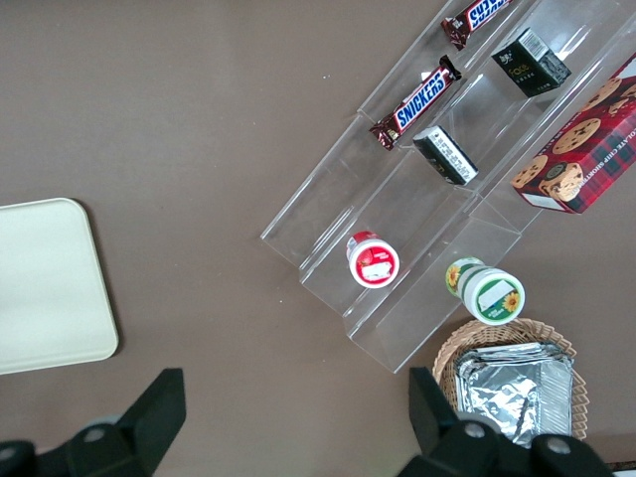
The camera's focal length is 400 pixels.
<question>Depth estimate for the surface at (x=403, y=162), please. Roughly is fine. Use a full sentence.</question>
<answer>The surface at (x=403, y=162) appears at a camera distance of 58 centimeters.</answer>
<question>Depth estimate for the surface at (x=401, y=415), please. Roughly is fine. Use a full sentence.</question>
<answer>The surface at (x=401, y=415) appears at a camera distance of 67 centimeters.</answer>
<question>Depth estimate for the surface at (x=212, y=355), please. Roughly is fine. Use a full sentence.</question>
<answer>The surface at (x=212, y=355) appears at a camera distance of 63 centimeters.</answer>
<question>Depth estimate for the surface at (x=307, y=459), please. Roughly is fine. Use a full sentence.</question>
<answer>The surface at (x=307, y=459) appears at a camera distance of 67 centimeters.</answer>
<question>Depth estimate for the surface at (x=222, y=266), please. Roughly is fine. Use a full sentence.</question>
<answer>The surface at (x=222, y=266) appears at a camera distance of 60 centimeters.</answer>
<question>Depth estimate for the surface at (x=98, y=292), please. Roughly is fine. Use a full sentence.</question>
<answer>The surface at (x=98, y=292) appears at a camera distance of 60 centimeters.</answer>
